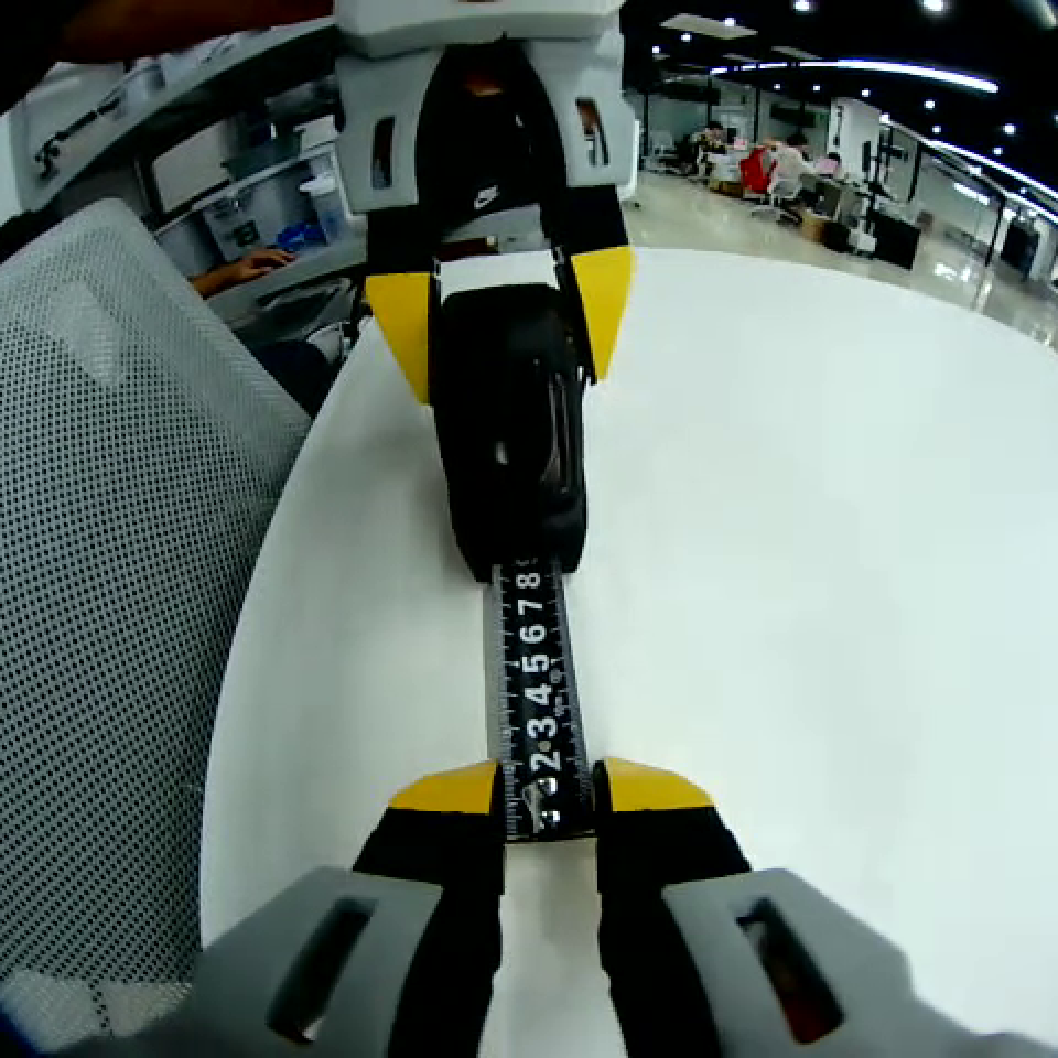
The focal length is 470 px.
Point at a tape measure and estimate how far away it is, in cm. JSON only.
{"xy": [543, 759], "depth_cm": 11.4}
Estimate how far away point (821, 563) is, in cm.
16.7
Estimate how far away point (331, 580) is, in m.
0.17
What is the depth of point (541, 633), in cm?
14.0
